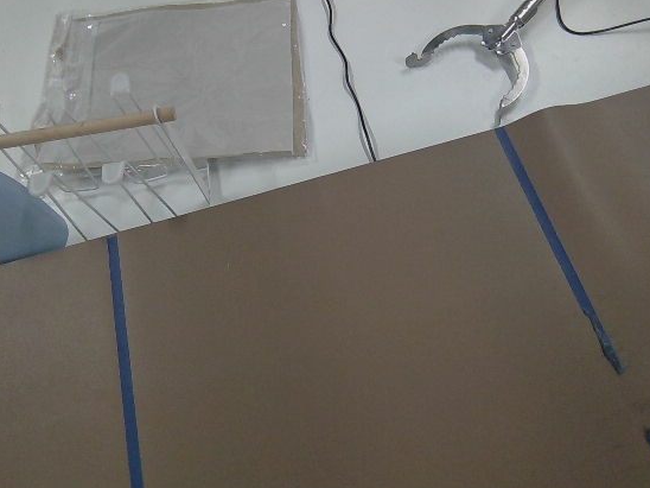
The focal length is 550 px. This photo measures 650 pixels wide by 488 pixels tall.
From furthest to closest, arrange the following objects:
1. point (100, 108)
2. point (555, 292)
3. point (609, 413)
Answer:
point (100, 108) → point (555, 292) → point (609, 413)

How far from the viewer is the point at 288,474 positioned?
44.8 cm

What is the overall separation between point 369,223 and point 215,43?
0.396 m

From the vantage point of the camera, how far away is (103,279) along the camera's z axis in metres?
0.531

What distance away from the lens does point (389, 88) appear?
2.336ft

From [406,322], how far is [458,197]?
0.134 meters

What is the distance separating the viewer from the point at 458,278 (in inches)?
19.56

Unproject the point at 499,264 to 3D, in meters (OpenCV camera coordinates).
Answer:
(0.159, 0.018, 0.499)

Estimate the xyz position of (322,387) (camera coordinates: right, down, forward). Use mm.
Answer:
(-2, 122, 472)

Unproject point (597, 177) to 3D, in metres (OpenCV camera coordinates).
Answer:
(0.261, -0.064, 0.523)

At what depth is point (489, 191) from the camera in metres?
0.528

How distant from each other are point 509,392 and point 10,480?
42.2 cm

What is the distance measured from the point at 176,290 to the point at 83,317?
0.290 ft

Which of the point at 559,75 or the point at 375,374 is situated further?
the point at 559,75

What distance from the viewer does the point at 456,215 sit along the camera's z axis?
1.711 ft

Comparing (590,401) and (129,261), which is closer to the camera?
(590,401)

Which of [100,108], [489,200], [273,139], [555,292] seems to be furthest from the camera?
[100,108]

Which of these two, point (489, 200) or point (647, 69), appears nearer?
point (489, 200)

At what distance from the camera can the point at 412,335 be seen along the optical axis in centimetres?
48.1

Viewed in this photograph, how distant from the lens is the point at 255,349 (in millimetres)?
491

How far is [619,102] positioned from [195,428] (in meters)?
0.514

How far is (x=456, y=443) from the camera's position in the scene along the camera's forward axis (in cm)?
44.4

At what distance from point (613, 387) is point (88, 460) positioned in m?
0.439
